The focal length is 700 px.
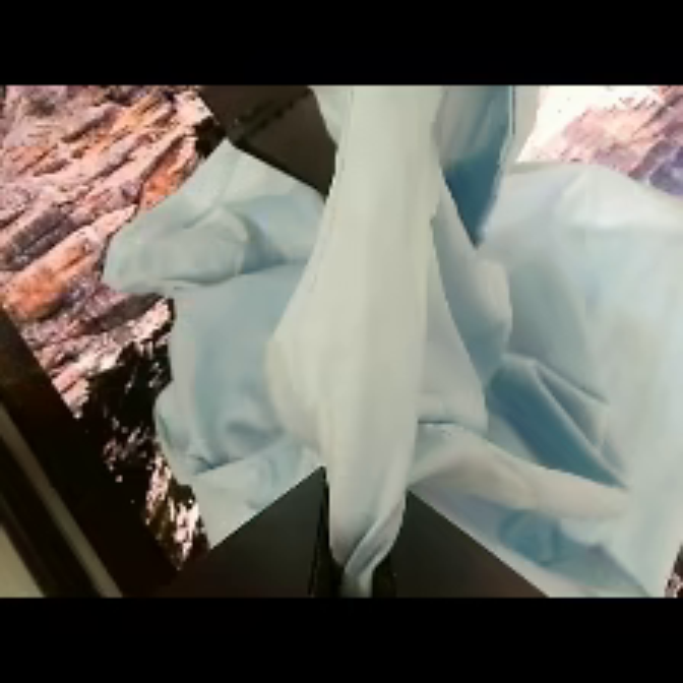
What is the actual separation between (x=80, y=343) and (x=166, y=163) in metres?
0.151

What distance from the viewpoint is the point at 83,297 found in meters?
0.521

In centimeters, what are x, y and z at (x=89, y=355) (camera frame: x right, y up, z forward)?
(-15.3, 1.8, 51.2)

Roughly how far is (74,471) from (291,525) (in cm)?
40.3

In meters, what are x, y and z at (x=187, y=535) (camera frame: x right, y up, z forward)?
(-0.077, -0.107, 0.481)

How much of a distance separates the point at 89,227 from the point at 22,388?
131 mm

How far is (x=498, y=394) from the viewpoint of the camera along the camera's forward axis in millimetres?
428

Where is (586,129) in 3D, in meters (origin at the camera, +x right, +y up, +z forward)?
(0.204, 0.177, 0.496)

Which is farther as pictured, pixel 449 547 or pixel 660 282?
pixel 660 282

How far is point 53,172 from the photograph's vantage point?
21.45 inches

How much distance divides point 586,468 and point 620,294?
4.26 inches

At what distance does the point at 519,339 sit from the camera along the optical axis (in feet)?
1.390

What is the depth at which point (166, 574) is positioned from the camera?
0.479 meters

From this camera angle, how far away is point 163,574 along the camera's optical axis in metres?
0.480

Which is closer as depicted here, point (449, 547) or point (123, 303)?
point (449, 547)

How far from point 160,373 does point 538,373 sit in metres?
0.256

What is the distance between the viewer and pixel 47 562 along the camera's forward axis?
49.4cm

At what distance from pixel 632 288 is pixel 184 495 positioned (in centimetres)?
31.9

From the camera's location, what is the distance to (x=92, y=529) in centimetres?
49.4

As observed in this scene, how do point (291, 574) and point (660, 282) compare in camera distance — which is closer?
point (291, 574)

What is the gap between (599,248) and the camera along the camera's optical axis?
1.418ft
